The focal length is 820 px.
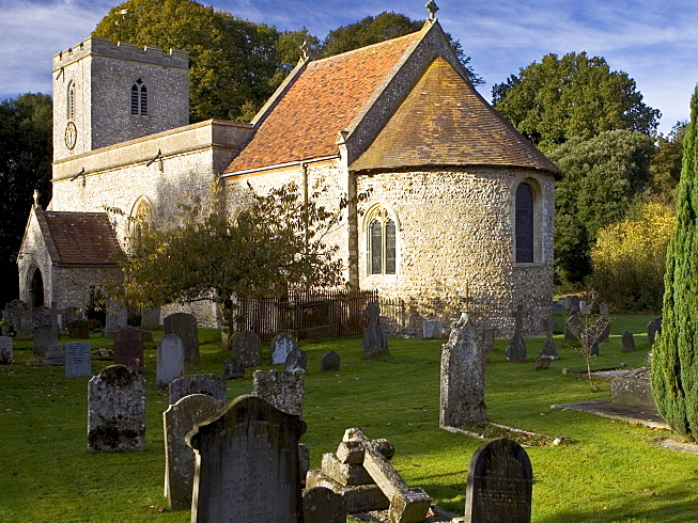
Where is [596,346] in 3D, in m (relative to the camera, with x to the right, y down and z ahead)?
(5.67, 1.94, 18.38)

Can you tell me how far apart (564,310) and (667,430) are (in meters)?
22.5

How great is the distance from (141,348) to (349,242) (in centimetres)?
918

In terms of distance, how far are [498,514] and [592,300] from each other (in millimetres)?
17009

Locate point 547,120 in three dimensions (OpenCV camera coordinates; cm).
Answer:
(1285, -915, 5267)

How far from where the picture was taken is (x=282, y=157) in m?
26.4

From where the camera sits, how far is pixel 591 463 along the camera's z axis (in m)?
8.94

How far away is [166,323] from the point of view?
1762 cm

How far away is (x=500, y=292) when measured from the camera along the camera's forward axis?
23.4 meters

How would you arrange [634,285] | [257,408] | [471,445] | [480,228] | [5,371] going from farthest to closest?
[634,285] → [480,228] → [5,371] → [471,445] → [257,408]

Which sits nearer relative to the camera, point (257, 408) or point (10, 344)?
point (257, 408)

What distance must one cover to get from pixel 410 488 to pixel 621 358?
1263cm

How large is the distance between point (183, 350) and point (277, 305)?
24.1ft

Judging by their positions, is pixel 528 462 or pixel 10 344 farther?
pixel 10 344

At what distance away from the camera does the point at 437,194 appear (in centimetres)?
2324

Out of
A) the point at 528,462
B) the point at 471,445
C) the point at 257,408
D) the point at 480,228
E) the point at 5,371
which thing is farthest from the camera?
the point at 480,228

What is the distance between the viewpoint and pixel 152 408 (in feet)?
43.2

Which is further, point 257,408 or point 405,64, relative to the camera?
point 405,64

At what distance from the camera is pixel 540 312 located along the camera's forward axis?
23965 mm

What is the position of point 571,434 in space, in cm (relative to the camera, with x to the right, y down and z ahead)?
(287, 224, 1035)

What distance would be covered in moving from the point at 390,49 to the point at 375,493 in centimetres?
2218

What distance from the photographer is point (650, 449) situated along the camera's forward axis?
953 cm

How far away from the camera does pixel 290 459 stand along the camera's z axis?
5445 mm
